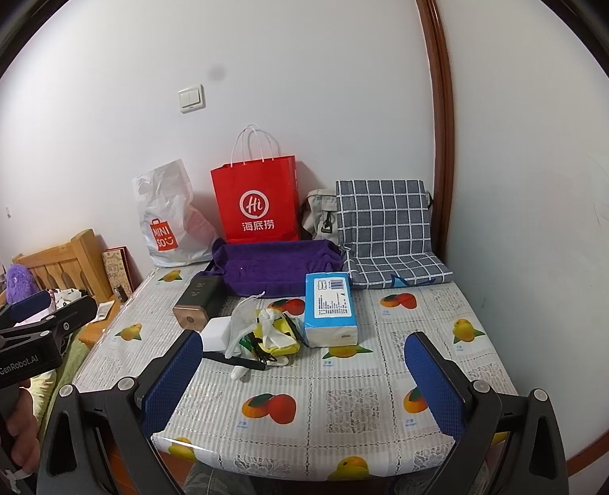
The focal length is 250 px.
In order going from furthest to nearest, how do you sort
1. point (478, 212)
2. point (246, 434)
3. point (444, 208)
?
1. point (444, 208)
2. point (478, 212)
3. point (246, 434)

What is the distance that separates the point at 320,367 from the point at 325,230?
41.7 cm

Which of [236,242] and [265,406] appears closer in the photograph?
[265,406]

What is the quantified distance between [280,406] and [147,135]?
0.918 metres

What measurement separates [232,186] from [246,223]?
0.118 m

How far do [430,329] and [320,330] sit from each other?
22.2cm

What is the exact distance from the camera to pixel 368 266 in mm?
599

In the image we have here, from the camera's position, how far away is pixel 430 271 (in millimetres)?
544

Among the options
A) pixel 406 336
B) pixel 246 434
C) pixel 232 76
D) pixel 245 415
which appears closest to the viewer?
pixel 246 434

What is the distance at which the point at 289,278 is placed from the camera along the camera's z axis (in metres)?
0.610

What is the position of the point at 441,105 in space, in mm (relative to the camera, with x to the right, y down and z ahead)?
(430, -459, 598)

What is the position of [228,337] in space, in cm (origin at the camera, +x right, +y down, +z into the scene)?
(-13.2, 15.3, 39.1)

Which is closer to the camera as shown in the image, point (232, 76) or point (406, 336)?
point (406, 336)

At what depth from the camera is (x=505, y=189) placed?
0.439 metres

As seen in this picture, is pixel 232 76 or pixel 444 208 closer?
pixel 232 76

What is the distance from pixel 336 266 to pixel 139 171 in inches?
31.23

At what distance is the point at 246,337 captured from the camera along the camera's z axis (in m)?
0.368

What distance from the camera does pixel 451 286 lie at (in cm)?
52.7

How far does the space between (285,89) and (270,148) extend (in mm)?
200

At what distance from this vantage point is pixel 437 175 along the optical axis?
72.4 centimetres

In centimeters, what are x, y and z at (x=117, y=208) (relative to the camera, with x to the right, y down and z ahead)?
(-78.2, -17.6, 81.0)

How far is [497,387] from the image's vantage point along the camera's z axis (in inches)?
10.43

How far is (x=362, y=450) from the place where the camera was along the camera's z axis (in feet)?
0.775
